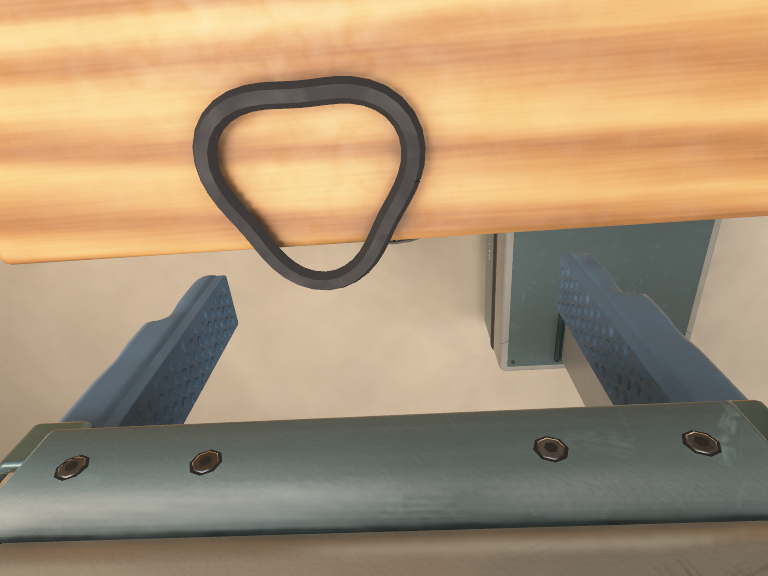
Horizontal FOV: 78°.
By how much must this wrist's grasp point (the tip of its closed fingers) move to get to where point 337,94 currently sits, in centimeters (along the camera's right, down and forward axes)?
(-4.2, -16.3, 23.6)

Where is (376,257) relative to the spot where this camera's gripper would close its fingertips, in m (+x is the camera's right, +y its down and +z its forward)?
(-0.010, -0.031, 0.305)

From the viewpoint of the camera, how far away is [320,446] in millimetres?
72

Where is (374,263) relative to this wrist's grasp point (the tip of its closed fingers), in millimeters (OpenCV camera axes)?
(-12, -25, 312)

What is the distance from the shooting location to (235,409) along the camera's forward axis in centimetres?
154.3

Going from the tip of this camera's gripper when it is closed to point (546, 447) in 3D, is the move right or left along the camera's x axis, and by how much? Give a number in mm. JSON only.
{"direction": "right", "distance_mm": 20}

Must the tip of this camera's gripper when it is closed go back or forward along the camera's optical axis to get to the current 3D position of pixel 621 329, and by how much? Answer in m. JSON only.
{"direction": "back", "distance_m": 0.048}

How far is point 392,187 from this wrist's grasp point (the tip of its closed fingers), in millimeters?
296

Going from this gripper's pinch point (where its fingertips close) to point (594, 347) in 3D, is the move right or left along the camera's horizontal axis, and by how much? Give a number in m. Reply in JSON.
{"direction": "right", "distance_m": 0.055}

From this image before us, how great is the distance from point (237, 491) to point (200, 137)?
412 millimetres

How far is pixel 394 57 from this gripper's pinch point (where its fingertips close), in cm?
31.0

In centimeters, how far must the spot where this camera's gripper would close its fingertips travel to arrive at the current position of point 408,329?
122.9

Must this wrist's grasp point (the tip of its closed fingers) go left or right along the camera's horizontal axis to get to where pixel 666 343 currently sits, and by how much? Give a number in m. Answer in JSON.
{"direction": "right", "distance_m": 0.061}

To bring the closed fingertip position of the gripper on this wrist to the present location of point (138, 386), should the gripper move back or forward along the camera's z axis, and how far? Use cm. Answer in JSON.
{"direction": "back", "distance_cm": 5.3}

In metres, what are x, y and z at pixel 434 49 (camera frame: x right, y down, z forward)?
(0.042, -0.200, 0.401)

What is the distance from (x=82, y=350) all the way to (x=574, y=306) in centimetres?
163.3

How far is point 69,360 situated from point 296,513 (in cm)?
170.7

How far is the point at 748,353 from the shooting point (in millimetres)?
1399

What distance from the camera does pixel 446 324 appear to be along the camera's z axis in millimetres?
1374

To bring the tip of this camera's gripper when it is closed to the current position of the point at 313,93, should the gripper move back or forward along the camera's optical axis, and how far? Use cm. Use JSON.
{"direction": "forward", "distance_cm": 23.6}
